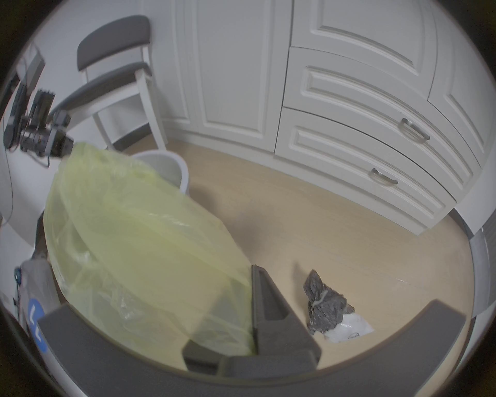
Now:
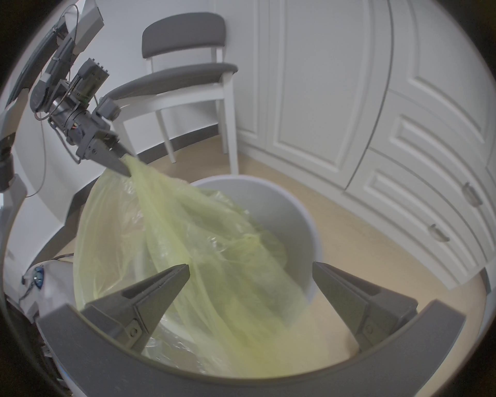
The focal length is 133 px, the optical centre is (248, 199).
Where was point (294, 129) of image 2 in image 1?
[216, 107]
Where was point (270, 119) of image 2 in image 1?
[195, 102]
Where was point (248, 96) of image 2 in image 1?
[174, 85]
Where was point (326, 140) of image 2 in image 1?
[244, 109]
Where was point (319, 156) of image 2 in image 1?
[243, 126]
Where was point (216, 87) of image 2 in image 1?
[132, 84]
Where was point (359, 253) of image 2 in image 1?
[297, 209]
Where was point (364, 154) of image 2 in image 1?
[281, 114]
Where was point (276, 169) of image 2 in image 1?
[212, 148]
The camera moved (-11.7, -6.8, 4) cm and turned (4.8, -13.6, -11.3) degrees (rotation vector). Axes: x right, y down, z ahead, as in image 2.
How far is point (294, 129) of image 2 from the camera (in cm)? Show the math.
Same point in image 1: (216, 107)
Lens distortion: too large to triangulate
Estimated depth ≈ 46.4 cm
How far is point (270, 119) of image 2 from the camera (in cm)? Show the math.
Same point in image 1: (195, 102)
Lens distortion: too large to triangulate
Estimated depth ≈ 51.2 cm
